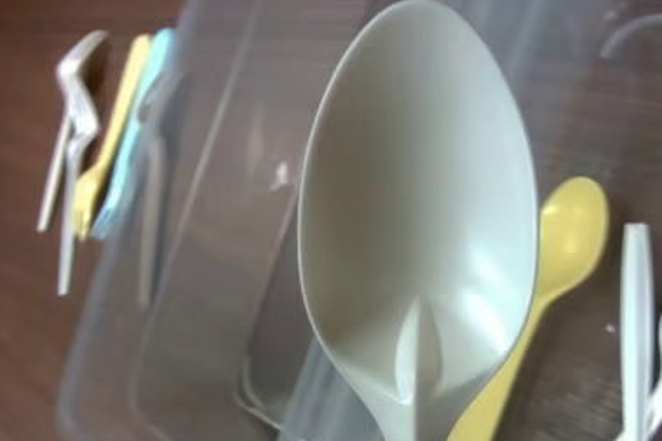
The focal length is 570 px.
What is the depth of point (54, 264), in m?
0.432
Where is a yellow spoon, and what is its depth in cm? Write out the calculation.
Location: (93, 180)
Opposite edges: (75, 230), (143, 36)
Span in the image = sqrt((143 - 75)^2 + (230 - 36)^2) = 206 px
Physical span ≈ 15.2 cm
Depth = focal length * physical span / span in the image = 570 * 15.2 / 206 = 42.1 cm
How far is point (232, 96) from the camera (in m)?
0.370
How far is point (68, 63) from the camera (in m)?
0.438
